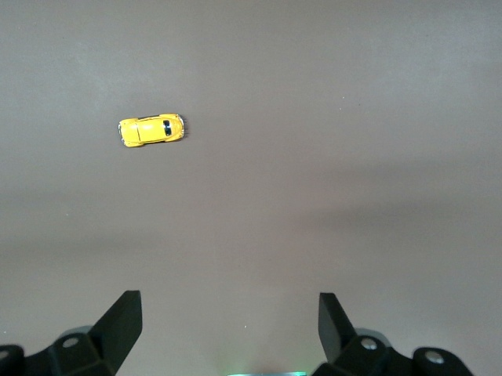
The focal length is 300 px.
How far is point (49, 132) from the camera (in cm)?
53.2
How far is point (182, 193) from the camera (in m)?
0.56
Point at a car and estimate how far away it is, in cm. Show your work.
Pixel: (166, 127)
Edges: (119, 134), (183, 126)
Size in pixels = √((183 − 119)² + (134 − 126)²) = 64 px
Real size ≈ 10.8 cm
Distance = focal length × real size ÷ size in pixels = 300 × 10.8 ÷ 64 = 50.6 cm
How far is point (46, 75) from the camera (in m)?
0.51
